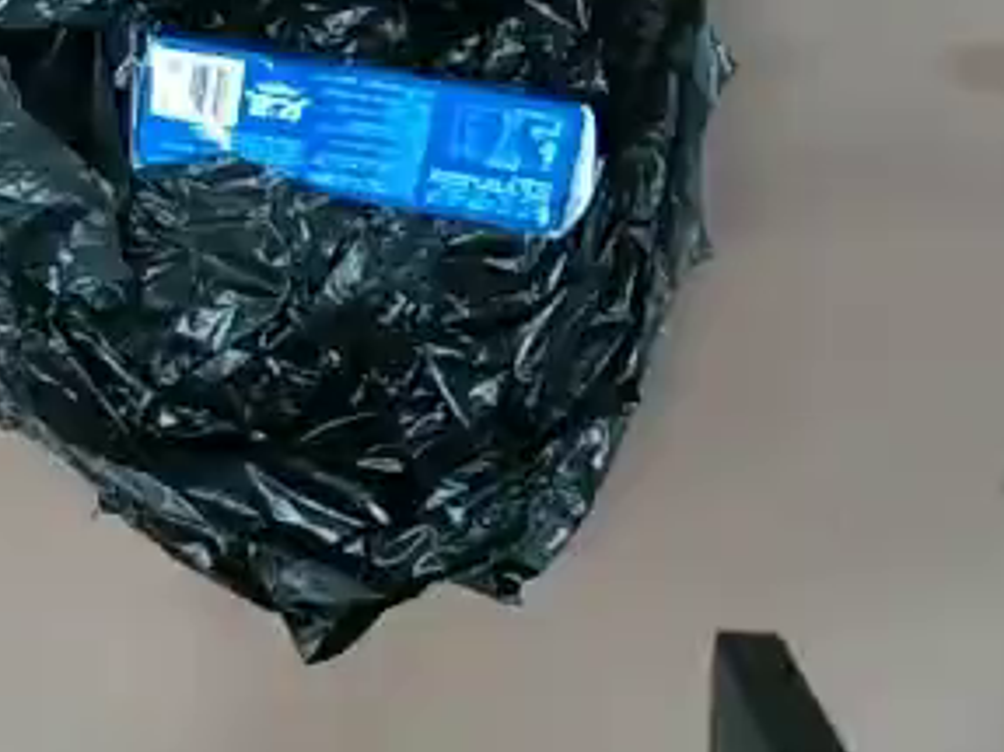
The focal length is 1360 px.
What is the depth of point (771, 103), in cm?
59.7
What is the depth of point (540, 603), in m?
0.672
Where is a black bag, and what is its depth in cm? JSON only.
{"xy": [316, 403], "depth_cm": 62.8}
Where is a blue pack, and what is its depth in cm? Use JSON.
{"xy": [362, 127], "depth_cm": 53.3}
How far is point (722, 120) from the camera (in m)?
0.599
